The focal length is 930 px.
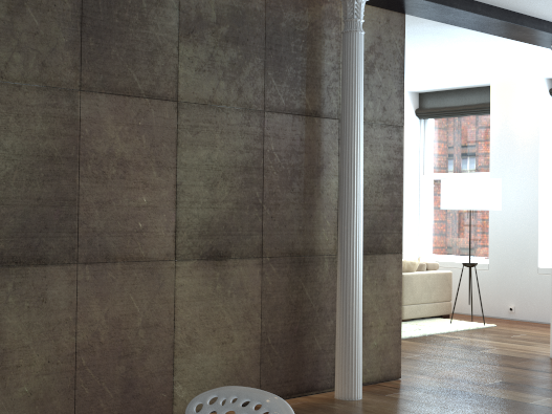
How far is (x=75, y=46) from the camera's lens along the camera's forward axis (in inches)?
209

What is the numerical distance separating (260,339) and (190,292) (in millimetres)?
711

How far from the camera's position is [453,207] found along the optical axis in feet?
35.7

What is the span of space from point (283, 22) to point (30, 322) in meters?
2.75

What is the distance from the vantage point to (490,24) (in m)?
7.79

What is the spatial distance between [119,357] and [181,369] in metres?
0.49

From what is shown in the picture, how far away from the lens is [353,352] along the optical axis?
6575 millimetres

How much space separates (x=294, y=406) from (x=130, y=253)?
5.39ft

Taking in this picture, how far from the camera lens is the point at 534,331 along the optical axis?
10607mm

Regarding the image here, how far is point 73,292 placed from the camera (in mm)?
5328

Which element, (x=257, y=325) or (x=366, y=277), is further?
(x=366, y=277)

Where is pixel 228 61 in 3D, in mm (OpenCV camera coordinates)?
(-313, -966, 6140)

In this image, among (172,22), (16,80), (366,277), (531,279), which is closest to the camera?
(16,80)

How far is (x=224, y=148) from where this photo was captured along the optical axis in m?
6.12

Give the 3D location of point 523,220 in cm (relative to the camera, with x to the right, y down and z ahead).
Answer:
(305, 17, 1163)

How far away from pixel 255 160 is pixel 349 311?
127cm

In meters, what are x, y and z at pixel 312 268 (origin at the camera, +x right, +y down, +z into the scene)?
(0.26, 0.44, 6.72)

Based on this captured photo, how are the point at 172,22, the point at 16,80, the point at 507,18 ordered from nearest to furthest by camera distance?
the point at 16,80 → the point at 172,22 → the point at 507,18

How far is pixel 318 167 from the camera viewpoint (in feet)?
22.2

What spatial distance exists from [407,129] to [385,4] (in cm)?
603

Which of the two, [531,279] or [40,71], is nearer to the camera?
[40,71]

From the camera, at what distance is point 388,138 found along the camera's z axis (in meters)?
7.30

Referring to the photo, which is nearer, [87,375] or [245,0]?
[87,375]
